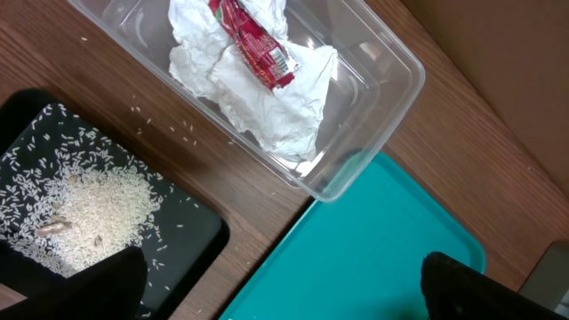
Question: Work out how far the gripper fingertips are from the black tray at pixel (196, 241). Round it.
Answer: 31cm

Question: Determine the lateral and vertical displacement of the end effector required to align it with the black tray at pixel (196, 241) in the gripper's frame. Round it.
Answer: left: 12cm / down: 19cm

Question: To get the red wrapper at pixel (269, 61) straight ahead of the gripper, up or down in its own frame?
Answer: up

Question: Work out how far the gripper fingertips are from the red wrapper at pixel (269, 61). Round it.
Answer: 29cm

